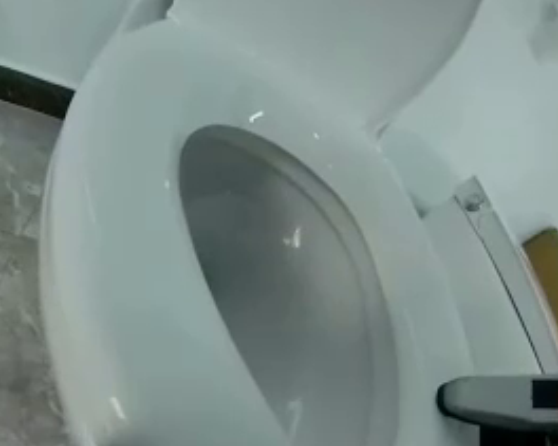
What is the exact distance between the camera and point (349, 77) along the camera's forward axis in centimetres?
42.6

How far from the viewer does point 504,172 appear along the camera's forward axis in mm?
1003

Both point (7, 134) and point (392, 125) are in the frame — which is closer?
point (7, 134)

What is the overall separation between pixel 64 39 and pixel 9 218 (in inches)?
16.60

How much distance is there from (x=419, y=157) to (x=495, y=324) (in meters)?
0.511

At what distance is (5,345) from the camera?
328 mm

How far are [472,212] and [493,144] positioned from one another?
1.020 ft

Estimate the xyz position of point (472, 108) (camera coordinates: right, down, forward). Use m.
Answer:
(0.528, -0.325, 0.848)

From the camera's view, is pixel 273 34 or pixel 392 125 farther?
pixel 392 125

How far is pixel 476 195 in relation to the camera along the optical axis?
0.781 m

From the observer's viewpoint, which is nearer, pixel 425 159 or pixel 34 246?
pixel 34 246

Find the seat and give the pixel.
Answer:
(110, 286)

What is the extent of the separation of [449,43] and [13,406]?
76.9 cm

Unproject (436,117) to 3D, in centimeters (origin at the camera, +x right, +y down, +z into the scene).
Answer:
(42.6, -29.5, 86.5)

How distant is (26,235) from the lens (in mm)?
462

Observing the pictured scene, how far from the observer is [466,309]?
709 millimetres

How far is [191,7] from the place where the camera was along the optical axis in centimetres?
32.3

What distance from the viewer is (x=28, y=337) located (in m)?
0.360
